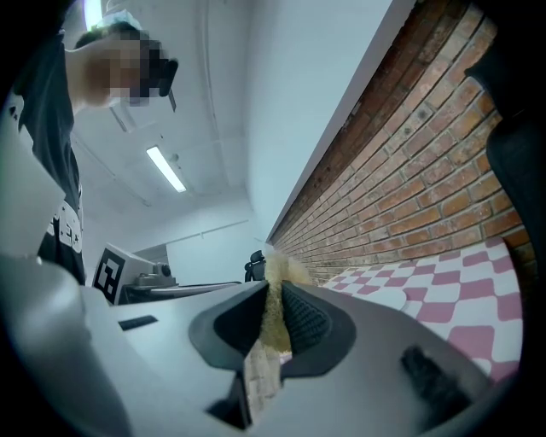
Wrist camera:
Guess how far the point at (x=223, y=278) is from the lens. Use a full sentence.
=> The point at (x=223, y=278) sits 2.702 m from the camera.
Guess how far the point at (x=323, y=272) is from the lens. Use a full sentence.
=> The point at (x=323, y=272) sits 1.115 m from the camera.
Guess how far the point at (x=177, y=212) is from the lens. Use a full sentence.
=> The point at (x=177, y=212) sits 2.932 m from the camera.
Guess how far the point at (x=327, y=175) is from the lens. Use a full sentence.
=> The point at (x=327, y=175) sits 0.767 m from the camera.
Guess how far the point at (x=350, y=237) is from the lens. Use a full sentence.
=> The point at (x=350, y=237) sits 0.719 m from the camera.
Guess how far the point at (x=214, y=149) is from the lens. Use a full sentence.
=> The point at (x=214, y=149) sits 2.196 m from the camera.
